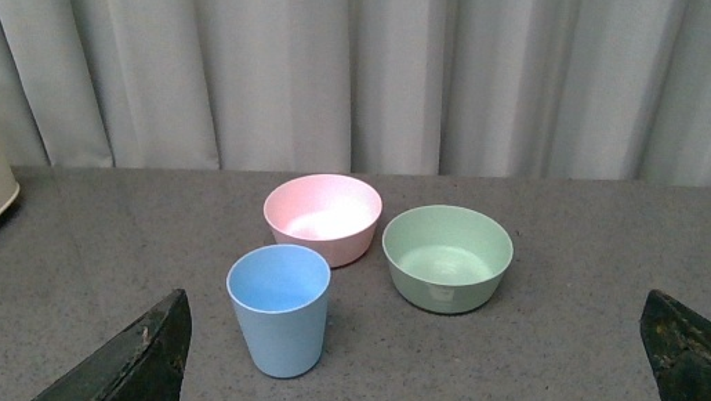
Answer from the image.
Input: Would you say the blue cup at 278,284 or the green bowl at 449,253 is farther from the camera?
(A) the blue cup
(B) the green bowl
Output: B
Input: Find the distance between the pink bowl at 326,215 and the camera.
(A) 61.0 centimetres
(B) 34.4 centimetres
Output: A
Input: How wide does the hand have to open to take the green bowl at 449,253?
(A) 18.3 centimetres
(B) 11.3 centimetres
Output: B
